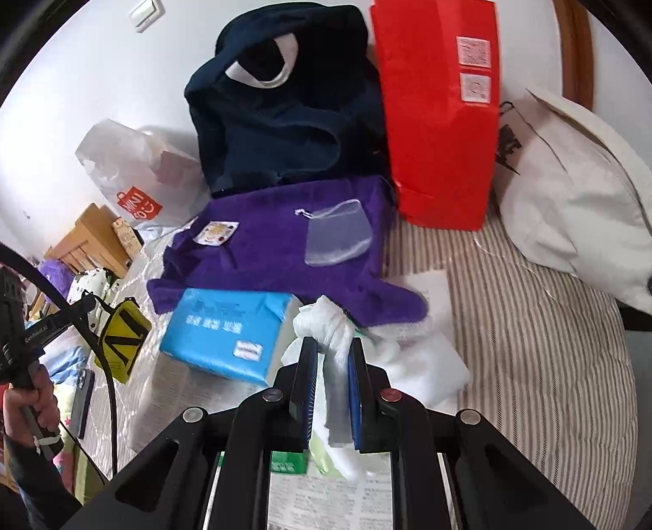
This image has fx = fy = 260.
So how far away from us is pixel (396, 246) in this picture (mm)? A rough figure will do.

309 millimetres.

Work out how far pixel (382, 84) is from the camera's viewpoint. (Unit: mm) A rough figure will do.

213 millimetres.

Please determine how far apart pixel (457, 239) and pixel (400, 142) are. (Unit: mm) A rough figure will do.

138 millimetres.

